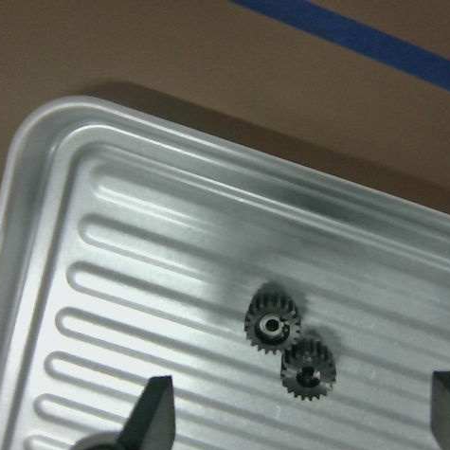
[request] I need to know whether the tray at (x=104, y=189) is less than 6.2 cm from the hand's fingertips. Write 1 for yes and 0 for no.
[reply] 0
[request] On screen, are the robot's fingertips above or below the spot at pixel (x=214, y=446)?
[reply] above
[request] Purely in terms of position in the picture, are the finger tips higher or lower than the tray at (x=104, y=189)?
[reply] lower
